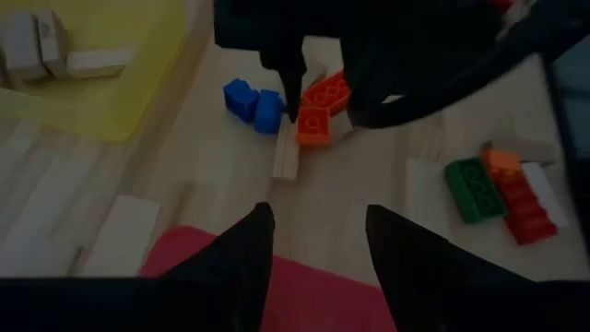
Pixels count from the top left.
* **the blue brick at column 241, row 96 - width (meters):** 0.039
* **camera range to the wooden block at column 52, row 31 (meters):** 0.306
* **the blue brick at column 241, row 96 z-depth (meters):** 0.297
